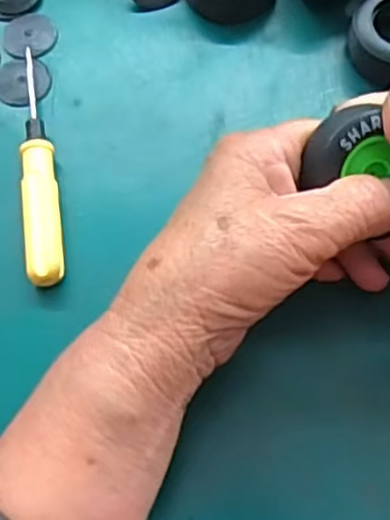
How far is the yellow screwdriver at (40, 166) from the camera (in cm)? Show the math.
Edges: (27, 47), (46, 287)
Real size across the view ≈ 11.2 cm
Apparent size = √((46 − 27)² + (287 − 47)²) = 241 px
Focal length ≈ 680 px
Distance from the camera = focal length × real size ÷ apparent size = 680 × 11.2 ÷ 241 = 31.6 cm
